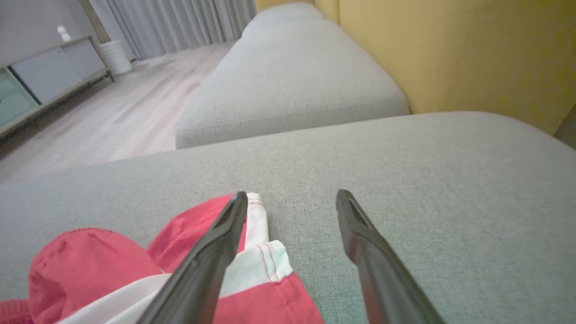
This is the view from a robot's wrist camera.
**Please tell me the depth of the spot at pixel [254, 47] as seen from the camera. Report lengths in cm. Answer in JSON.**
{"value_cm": 82.6}

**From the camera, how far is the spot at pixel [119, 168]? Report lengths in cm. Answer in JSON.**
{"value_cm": 34.7}

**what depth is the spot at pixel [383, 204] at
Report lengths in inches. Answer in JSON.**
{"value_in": 8.2}

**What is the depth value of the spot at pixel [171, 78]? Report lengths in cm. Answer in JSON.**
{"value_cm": 213.2}

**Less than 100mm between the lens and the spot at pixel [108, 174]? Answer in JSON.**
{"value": false}

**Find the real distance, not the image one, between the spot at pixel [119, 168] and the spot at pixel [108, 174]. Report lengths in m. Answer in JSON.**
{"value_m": 0.018}

